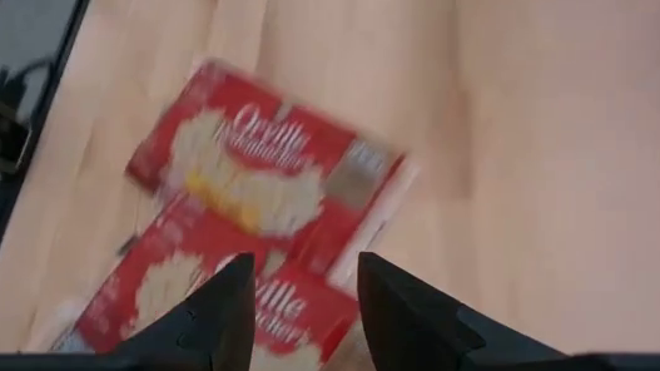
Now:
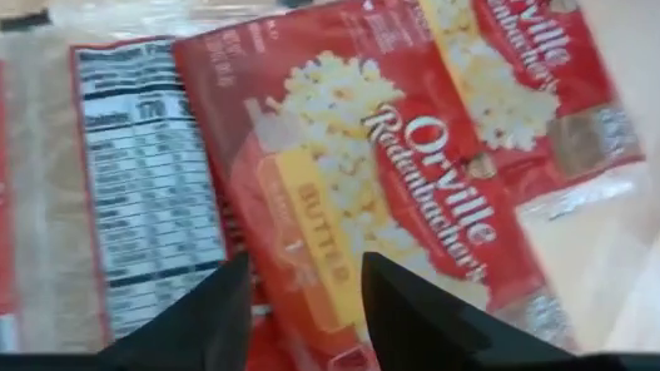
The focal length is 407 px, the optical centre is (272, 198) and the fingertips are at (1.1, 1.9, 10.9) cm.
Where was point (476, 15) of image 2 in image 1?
[238, 160]
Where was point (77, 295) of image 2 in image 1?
out of view
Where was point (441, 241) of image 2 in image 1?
[269, 333]
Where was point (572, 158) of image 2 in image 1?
[356, 193]
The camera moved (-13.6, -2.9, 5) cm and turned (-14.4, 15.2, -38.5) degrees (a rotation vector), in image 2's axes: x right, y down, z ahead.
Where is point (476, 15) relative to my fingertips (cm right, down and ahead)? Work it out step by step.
Match in image 1: (238, 160)
Lens distortion: small
Corrected for the turn = (238, 160) rotated by (14.4, -15.2, 38.5) degrees = (198, 2)
Disparity in x = 198 − 476 = -278 px
Pixels from centre = 198 − 272 = -74 px
Depth = (focal length × move right − pixels from centre × move ahead) ÷ disparity = (407 × (-13.6) − (-74) × 5) ÷ (-278) = (-5535.2 − (-370)) ÷ (-278) = -5165.2 ÷ (-278) = 18.6 cm
Right of the camera ≈ 9.5 cm
Down from the camera ≈ -8.5 cm
From the fingertips = (right, down, depth) − fingertips = (9.5, -8.5, 18.6) − (1.1, 1.9, 10.9) = (8.4, -10.4, 7.7) cm
Between the fingers? no
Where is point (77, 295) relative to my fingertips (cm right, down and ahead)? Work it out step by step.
Match in image 1: out of view, so can't triangulate
Depth by eye ≈ 12.0 cm
Right of the camera = (x − centre x) × depth ÷ focal length = (77 − 272) × 12.0 ÷ 407 = -5.7 cm
Down from the camera = (y − centre y) × depth ÷ focal length = (295 − 198) × 12.0 ÷ 407 = 2.9 cm
From the fingertips = (right, down, depth) − fingertips = (-5.7, 2.9, 12.0) − (1.1, 1.9, 10.9) = (-6.8, 1.0, 1.1) cm
Between the fingers? no
